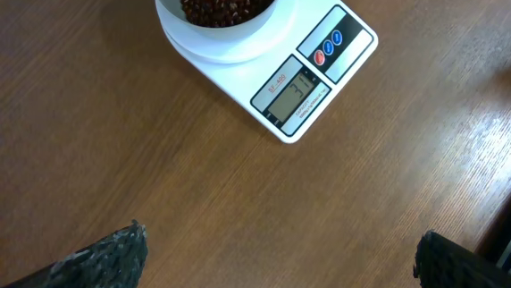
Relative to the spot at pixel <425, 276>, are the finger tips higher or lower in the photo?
Higher.
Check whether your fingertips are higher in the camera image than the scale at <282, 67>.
No.
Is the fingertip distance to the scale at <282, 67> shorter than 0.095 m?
No.
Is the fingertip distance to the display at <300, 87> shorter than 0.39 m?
Yes.
